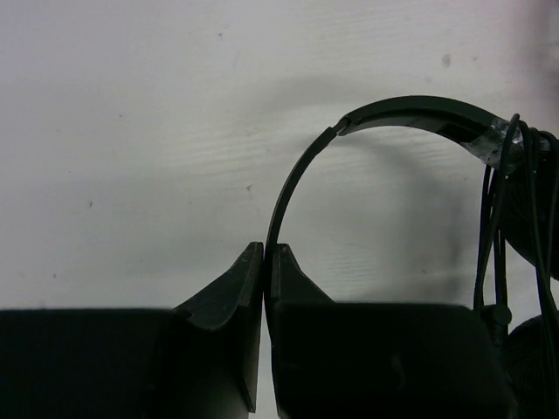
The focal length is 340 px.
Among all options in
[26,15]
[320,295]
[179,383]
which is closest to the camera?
[179,383]

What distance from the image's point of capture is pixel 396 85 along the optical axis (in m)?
0.204

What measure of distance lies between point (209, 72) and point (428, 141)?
13.9cm

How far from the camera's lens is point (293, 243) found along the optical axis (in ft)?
0.702

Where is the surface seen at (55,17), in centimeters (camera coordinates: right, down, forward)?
(-13.2, -11.4, 19.7)

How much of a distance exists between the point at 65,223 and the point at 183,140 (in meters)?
0.091

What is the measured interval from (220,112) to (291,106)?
0.140 ft

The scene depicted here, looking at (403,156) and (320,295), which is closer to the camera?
(320,295)

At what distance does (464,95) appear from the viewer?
0.673 feet

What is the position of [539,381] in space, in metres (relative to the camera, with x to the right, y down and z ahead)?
(0.103, 0.067, 0.135)

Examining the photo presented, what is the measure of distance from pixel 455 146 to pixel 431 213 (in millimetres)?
44

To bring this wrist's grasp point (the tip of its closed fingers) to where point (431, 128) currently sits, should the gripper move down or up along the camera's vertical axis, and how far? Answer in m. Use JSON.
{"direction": "up", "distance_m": 0.052}

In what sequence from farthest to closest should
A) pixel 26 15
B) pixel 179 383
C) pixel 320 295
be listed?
pixel 26 15 → pixel 320 295 → pixel 179 383

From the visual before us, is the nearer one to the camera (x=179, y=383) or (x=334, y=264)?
(x=179, y=383)

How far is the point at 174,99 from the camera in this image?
203mm

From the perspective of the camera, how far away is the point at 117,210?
21.0 centimetres

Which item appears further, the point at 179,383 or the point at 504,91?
the point at 504,91

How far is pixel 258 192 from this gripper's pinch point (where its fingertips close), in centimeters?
6.8

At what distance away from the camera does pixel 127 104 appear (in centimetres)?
20.3

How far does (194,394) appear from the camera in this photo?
0.053m

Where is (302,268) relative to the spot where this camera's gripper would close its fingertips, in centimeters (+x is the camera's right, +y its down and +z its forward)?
(1.9, 1.8, 6.6)

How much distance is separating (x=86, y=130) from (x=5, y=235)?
8.4cm

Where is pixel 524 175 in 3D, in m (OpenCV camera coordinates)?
(0.094, -0.015, 0.131)

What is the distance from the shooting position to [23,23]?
7.75 inches

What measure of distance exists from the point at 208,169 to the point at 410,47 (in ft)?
0.465

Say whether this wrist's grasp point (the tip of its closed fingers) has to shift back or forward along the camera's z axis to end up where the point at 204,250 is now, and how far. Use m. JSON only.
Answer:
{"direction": "forward", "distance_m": 0.064}

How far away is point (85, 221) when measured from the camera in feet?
0.691
